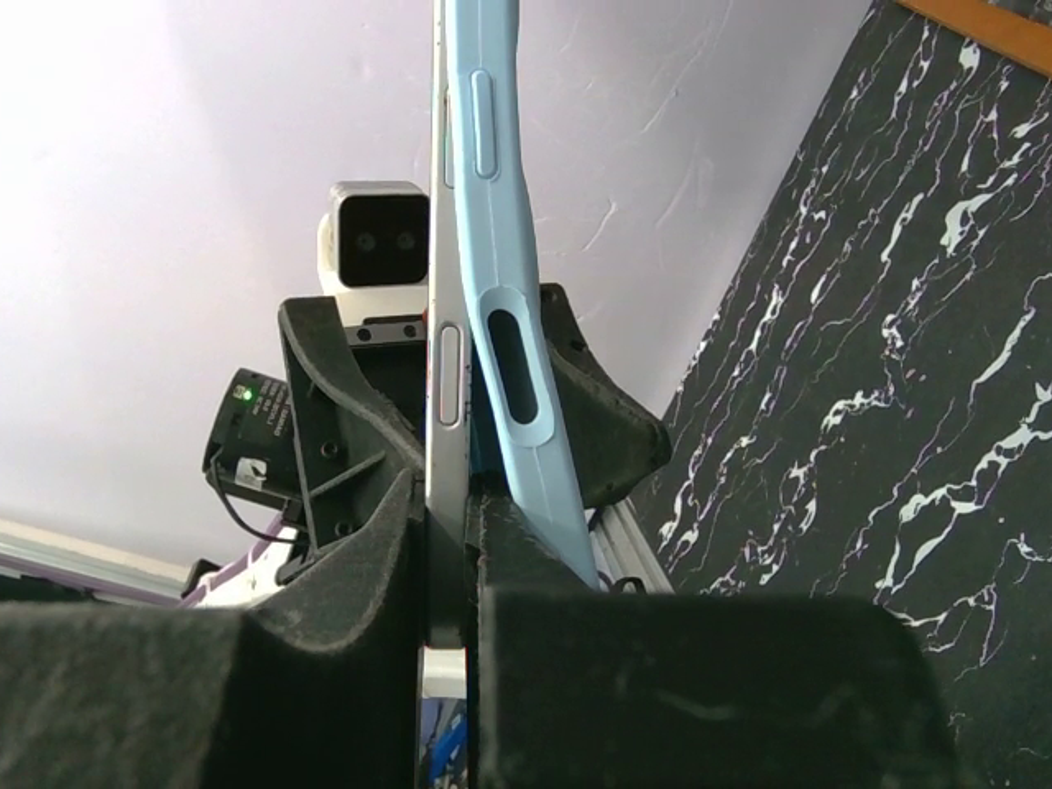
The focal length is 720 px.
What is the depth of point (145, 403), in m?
0.755
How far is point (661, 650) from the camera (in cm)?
3.2
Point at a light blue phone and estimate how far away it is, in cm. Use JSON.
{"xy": [495, 230], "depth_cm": 11.8}
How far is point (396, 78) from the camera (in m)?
0.663
